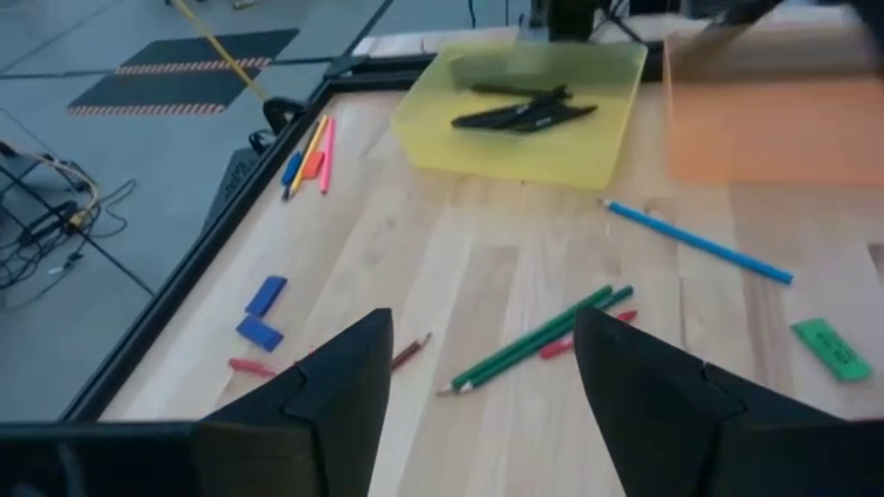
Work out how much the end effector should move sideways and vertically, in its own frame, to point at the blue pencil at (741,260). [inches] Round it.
right 9 in; down 3 in

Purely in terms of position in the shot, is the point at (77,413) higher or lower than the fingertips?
lower

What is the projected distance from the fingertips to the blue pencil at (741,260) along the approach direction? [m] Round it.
0.25 m

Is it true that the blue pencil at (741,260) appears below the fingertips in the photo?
no

